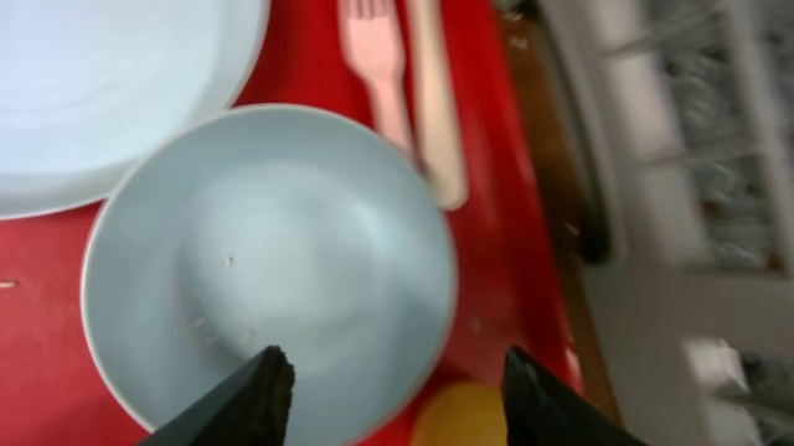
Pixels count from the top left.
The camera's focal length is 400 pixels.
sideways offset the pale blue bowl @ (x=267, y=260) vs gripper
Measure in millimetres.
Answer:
Probably 56 mm left.
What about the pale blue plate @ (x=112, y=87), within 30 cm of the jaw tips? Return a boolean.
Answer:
True
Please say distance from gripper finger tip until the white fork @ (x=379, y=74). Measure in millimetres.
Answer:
139 mm, roughly.
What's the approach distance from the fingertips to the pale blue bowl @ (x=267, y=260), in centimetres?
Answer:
Roughly 7.8 cm ahead of the tips.
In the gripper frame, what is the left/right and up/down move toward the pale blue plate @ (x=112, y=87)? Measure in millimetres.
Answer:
Shift 111 mm left and 52 mm up.
